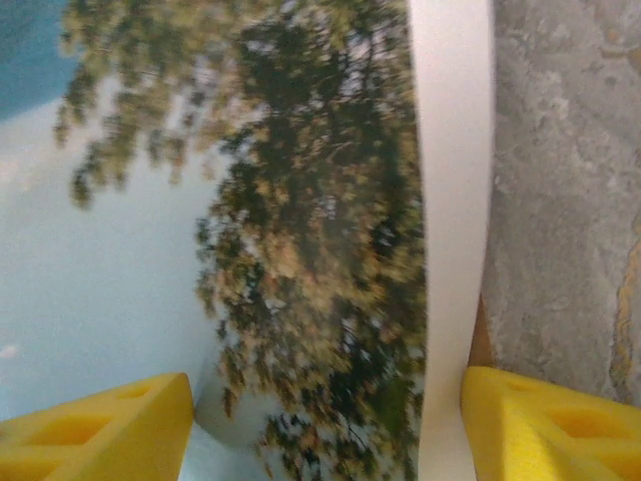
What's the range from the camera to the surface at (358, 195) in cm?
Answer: approx. 10.3 centimeters
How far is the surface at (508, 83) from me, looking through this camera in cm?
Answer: approx. 9.2 centimeters
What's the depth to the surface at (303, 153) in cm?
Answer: approx. 10.9 centimeters
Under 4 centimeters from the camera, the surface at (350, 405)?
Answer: no
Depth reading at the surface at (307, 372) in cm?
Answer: approx. 10.8 centimeters
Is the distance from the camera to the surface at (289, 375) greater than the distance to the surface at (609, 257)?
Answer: yes
